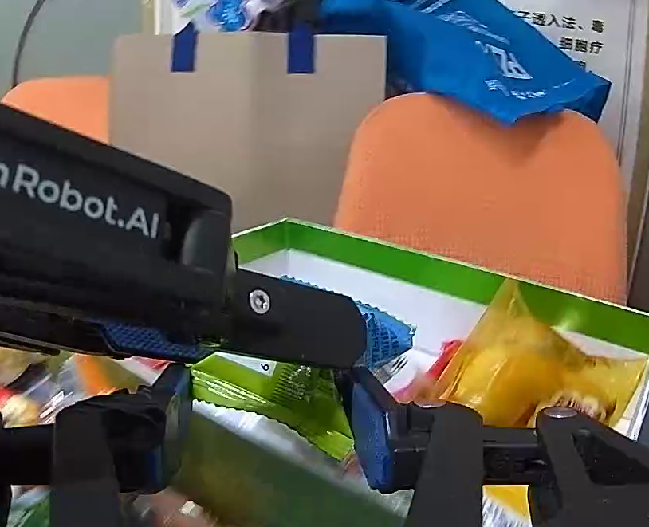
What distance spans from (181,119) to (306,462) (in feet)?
2.368

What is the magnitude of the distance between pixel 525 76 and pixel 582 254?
260 millimetres

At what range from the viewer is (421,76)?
2.268 feet

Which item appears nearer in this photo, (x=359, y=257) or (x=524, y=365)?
(x=524, y=365)

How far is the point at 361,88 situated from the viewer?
0.775 metres

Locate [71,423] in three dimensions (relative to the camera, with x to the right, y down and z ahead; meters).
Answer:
(-0.038, 0.025, 0.082)

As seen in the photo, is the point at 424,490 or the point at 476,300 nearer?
the point at 424,490

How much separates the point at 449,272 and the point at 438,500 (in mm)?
297

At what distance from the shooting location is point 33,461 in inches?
3.12

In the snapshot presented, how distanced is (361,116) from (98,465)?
2.464 feet

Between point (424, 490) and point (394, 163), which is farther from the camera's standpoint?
point (394, 163)

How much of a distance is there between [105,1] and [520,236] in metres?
0.942

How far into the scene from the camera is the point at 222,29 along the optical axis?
78.3 cm

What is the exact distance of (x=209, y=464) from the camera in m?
0.211

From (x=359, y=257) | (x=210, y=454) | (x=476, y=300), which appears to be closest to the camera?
(x=210, y=454)

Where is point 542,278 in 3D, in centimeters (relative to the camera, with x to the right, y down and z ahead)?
(24.9, 1.9, 64.7)

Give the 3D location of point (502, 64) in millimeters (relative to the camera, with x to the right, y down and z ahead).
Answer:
(236, -255, 717)

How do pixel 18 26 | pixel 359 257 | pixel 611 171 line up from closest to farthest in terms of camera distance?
pixel 359 257, pixel 611 171, pixel 18 26

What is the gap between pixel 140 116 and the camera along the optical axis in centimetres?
82.9

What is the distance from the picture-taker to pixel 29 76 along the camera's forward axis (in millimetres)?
1181

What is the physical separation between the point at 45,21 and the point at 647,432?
1.313 meters

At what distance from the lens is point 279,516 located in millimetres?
195

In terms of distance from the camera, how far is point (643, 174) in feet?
2.977
